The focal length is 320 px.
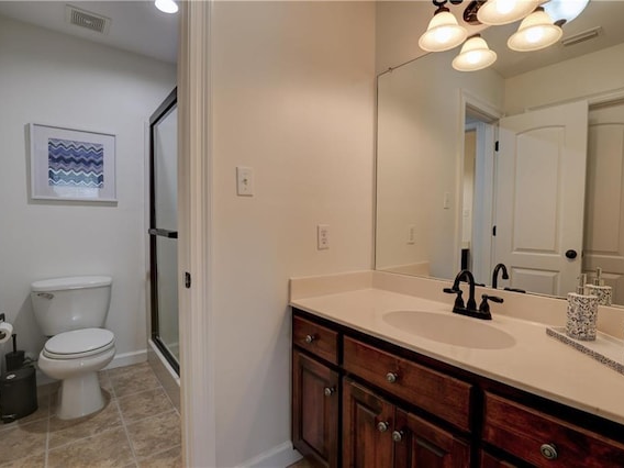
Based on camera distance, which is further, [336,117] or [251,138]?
[336,117]

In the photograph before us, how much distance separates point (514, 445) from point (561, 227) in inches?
31.9

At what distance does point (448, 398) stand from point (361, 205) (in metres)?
1.08

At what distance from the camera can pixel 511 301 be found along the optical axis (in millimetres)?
1286

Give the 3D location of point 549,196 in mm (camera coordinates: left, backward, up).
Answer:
(-902, -1229, 144)

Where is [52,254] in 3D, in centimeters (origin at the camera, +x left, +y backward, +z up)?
(181, -226, -14)

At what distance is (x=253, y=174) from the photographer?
1381mm

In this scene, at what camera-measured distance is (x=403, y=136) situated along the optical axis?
1.77 metres

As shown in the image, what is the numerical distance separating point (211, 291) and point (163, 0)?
5.23 feet

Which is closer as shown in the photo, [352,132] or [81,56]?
[352,132]

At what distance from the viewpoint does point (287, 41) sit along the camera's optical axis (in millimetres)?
1480

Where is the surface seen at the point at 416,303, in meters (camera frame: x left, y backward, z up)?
(-0.49, -1.52, -0.33)

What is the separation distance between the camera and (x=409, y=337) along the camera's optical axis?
1.04 m

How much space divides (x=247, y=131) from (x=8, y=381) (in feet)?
6.56

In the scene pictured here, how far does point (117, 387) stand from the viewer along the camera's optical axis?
2.25 metres

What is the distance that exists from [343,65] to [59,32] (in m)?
2.05

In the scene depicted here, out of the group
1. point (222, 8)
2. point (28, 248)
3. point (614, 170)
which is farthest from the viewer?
point (28, 248)

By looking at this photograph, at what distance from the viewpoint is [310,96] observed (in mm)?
1553

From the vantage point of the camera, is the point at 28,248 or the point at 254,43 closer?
the point at 254,43

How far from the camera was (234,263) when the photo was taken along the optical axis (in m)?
1.35

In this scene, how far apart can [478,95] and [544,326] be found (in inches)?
39.2

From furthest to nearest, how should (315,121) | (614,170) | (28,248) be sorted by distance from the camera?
(28,248), (315,121), (614,170)

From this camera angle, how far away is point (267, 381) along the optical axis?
4.80 ft
